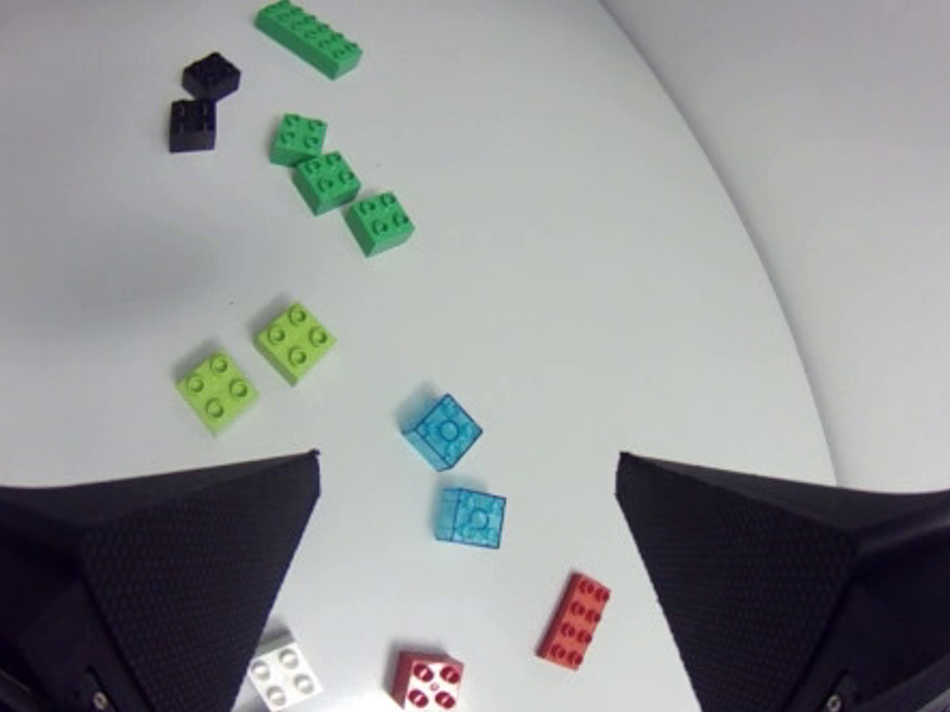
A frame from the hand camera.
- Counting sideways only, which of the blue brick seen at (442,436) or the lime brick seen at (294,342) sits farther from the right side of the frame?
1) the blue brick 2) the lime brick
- 2) the lime brick
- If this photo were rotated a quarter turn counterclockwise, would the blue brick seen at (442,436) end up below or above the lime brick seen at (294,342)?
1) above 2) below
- 1) above
